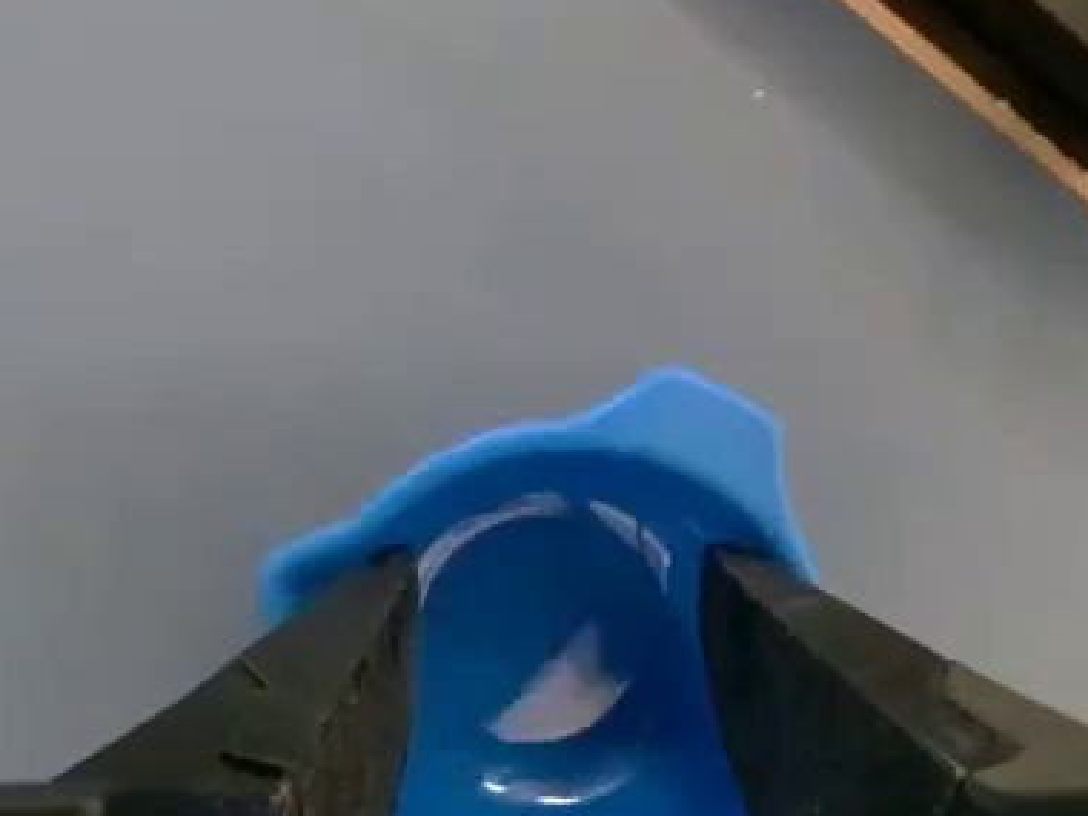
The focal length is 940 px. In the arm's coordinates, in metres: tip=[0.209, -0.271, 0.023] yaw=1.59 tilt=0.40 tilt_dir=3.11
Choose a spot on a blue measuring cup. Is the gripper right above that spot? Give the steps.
Blue measuring cup: pixel (568, 677)
Spot straight below the gripper: (581, 600)
Error right in the image ~ -0.001 m
Error up in the image ~ -0.009 m
Image right, in the arm's axes = (cos(yaw), sin(yaw)) = (cos(1.59), sin(1.59)) = (-0.019, 1.000)
Image up, in the arm's axes = (-sin(yaw), cos(yaw)) = (-1.000, -0.019)
Move = error right * image right + error up * image up = -0.001 * (-0.019, 1.000) + (-0.009) * (-1.000, -0.019) = (0.009, -0.001) m
Goal = tip + move = (0.209, -0.271) + (0.009, -0.001) = (0.218, -0.272) m
Length of the move = sqrt(0.009**2 + (-0.001)**2) = 0.009 m
Lined up (within 0.02 m)? 0.009 < 0.02, so yes
